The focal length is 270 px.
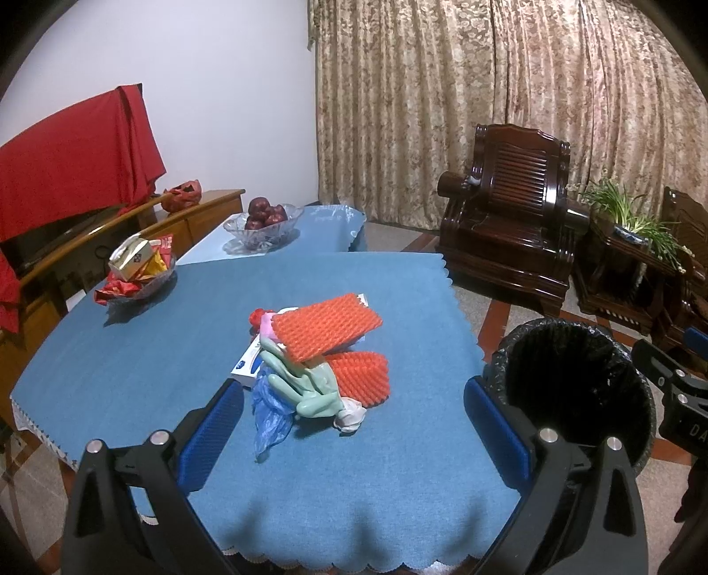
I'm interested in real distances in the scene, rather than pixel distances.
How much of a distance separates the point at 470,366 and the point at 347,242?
75.7 cm

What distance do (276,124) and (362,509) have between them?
8.222 ft

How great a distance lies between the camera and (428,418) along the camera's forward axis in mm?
326

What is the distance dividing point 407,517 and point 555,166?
2.006m

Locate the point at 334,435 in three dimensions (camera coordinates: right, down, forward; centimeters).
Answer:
(-2.5, 17.0, 31.3)

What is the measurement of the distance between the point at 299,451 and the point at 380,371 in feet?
0.472

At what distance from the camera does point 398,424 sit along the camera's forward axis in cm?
32.2

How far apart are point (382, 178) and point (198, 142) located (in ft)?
5.187

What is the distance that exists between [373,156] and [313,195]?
0.755 metres

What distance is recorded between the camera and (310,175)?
8.135 ft

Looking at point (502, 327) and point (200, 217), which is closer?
point (502, 327)

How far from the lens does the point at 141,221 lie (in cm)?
103.9

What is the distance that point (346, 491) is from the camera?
25.0 centimetres

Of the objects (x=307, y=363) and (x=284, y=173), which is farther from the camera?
(x=284, y=173)

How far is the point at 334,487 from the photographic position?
0.835ft

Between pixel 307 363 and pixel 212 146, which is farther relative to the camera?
pixel 212 146

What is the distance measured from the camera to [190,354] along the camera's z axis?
0.434 m

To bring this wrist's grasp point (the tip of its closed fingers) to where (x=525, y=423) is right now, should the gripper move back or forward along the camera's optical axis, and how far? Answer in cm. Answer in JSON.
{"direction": "back", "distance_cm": 5.9}

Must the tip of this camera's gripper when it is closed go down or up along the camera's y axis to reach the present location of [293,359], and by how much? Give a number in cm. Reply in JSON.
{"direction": "down", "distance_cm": 3.3}

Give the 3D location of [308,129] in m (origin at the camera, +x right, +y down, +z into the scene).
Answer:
(-0.446, -1.663, 2.223)

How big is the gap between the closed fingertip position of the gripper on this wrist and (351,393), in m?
0.211

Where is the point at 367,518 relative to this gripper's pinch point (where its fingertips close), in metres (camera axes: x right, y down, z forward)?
(0.014, 0.197, 0.090)

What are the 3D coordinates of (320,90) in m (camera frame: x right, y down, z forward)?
(-0.330, -2.065, 2.062)

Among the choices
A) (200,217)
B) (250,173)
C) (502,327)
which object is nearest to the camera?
(502,327)

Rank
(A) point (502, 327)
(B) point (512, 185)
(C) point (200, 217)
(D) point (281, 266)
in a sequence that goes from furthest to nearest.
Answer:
(B) point (512, 185) → (C) point (200, 217) → (A) point (502, 327) → (D) point (281, 266)

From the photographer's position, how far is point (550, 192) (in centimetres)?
134.7

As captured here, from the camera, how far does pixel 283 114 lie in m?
1.916
